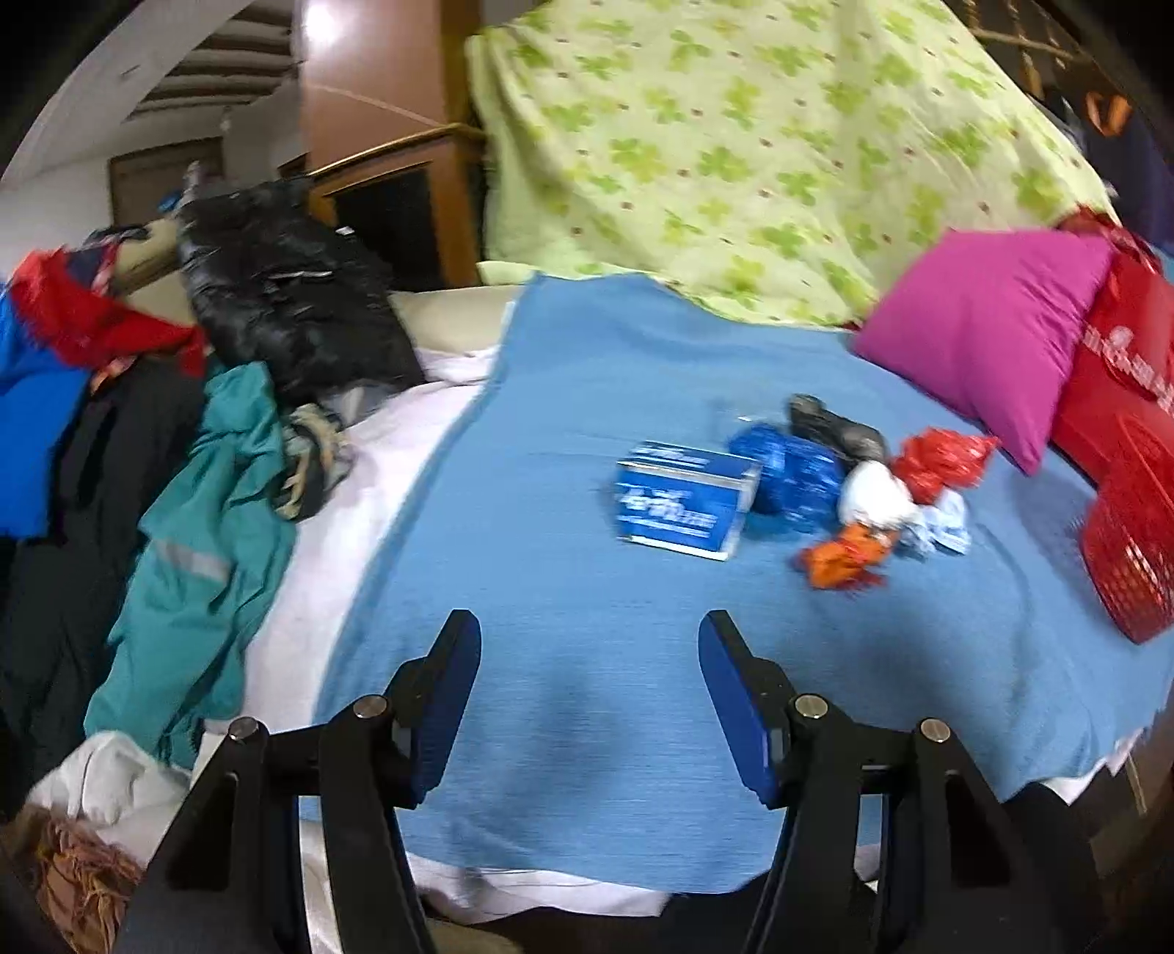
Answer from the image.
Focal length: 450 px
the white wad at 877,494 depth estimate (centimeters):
27.7
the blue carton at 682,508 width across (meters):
0.096
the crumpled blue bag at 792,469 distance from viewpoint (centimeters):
31.0
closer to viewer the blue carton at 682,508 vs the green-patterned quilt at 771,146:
blue carton
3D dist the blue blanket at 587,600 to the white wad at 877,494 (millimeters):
222
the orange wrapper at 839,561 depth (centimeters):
26.6
